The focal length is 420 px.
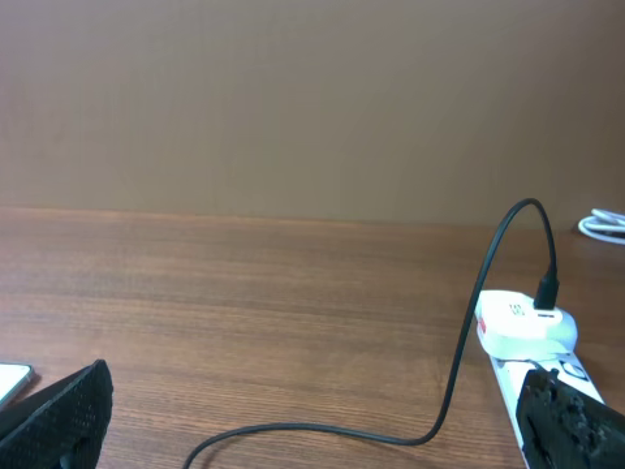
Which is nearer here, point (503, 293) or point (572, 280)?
point (503, 293)

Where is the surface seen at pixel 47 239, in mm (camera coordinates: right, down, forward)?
(-368, 6, 587)

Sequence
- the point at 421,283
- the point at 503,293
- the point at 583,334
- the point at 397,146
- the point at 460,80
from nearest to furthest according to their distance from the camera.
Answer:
the point at 503,293 < the point at 583,334 < the point at 421,283 < the point at 460,80 < the point at 397,146

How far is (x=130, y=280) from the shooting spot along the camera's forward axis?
1.600 feet

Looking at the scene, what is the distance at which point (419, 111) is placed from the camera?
1.844ft

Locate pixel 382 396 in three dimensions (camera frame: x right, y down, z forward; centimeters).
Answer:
(5.5, 12.8, 33.2)

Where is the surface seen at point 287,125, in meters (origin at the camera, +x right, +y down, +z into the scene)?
(-0.035, -0.152, 0.589)

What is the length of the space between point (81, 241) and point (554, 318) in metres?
0.567

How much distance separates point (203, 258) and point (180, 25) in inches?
11.96

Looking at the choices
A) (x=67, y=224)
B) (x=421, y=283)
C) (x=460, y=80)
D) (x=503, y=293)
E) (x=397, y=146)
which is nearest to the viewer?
(x=503, y=293)

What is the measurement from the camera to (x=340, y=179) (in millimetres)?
616

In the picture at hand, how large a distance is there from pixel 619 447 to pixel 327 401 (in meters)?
0.283

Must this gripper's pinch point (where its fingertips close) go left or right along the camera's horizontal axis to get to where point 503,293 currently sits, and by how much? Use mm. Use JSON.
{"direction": "right", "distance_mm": 163}

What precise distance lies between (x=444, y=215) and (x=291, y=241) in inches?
9.16

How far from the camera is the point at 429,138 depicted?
577mm

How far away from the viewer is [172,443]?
0.295 meters

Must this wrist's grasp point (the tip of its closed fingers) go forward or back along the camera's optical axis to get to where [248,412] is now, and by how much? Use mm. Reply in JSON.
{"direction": "forward", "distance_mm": 225}

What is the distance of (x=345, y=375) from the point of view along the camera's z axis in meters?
0.353

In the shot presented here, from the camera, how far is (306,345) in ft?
1.268

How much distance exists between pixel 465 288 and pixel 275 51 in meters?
0.378

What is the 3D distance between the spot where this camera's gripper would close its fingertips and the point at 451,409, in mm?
268

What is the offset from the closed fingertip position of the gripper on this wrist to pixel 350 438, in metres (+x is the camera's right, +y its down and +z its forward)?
(0.027, 0.110, 0.203)

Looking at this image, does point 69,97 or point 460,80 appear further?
point 69,97

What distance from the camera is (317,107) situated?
0.574 metres

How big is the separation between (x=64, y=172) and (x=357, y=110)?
462 mm

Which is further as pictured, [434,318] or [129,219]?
[129,219]

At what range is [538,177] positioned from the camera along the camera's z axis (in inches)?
22.98
